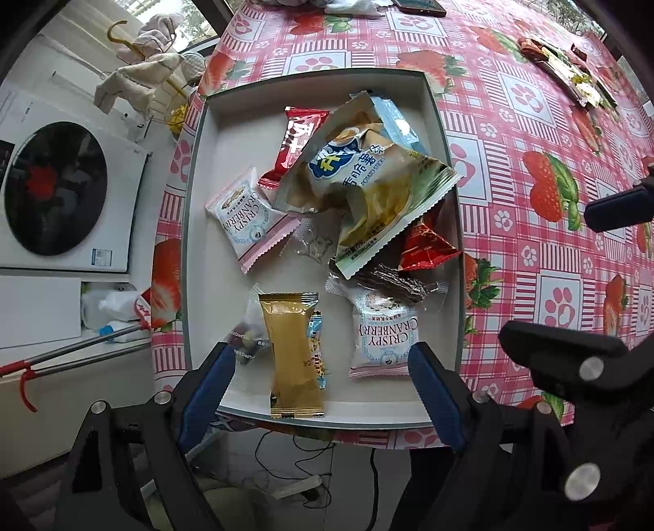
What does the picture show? A white tray of assorted snack wrappers and packets sits by a table with a pink strawberry-patterned cloth, with black and blue gripper parts in front and a washing machine to the left.
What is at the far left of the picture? It is a white front-loading washing machine with a dark round door.
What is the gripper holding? the edge of the tray
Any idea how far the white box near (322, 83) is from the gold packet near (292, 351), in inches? Just about 9.5 in.
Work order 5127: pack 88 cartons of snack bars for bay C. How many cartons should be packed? The work order calls for 88 cartons.
